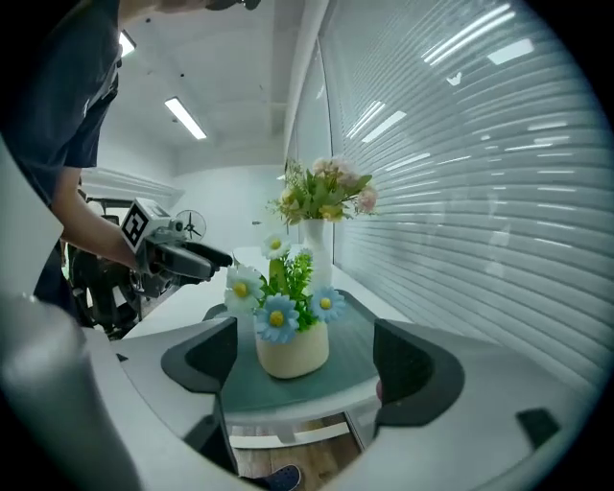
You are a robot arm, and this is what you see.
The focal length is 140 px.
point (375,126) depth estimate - 13 inches
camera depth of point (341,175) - 11 inches
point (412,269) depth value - 11 inches
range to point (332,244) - 28 inches
